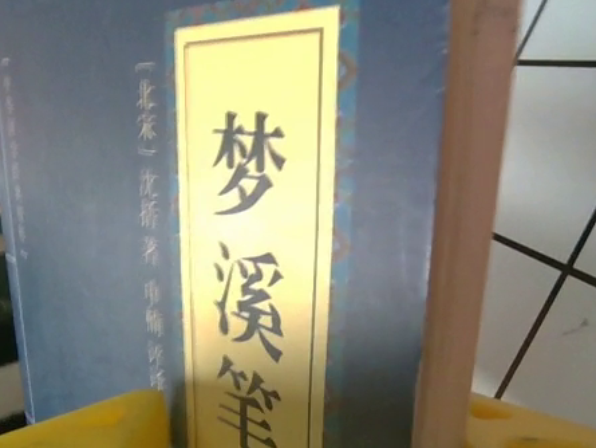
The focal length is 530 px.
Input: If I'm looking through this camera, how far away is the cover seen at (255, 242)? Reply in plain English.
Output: The range from the camera to the cover seen at (255, 242) is 2.9 in.
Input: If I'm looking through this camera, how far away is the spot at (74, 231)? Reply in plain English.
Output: The range from the camera to the spot at (74, 231) is 4.2 in.
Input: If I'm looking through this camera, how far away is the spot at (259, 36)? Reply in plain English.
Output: The range from the camera to the spot at (259, 36) is 2.6 in.
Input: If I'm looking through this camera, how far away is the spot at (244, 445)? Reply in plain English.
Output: The range from the camera to the spot at (244, 445) is 3.2 in.
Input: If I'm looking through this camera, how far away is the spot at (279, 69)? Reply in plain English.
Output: The range from the camera to the spot at (279, 69) is 2.6 in.
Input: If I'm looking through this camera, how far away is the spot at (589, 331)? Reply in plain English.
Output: The range from the camera to the spot at (589, 331) is 8.9 in.
